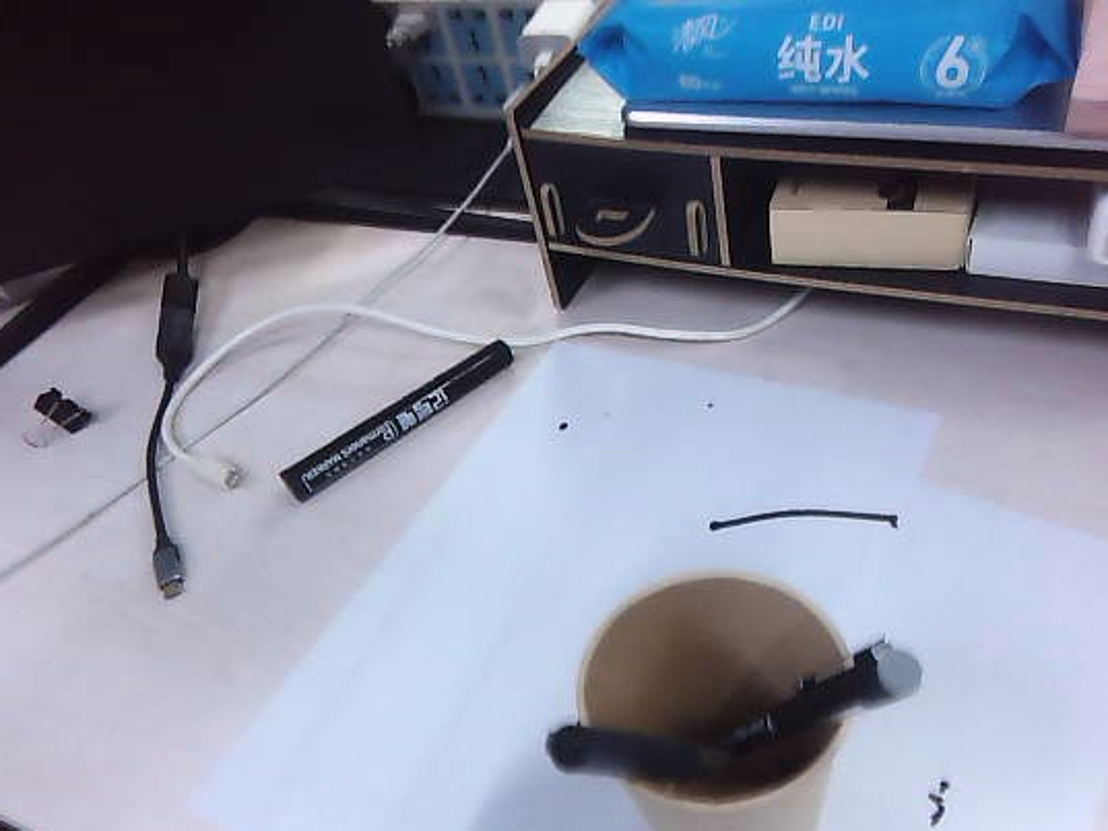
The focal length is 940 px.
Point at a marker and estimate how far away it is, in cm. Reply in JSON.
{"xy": [397, 421], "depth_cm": 48.7}
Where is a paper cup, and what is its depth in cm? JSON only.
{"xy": [702, 650], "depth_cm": 29.9}
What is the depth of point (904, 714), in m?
0.341
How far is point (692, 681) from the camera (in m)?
0.308
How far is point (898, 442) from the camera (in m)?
0.430
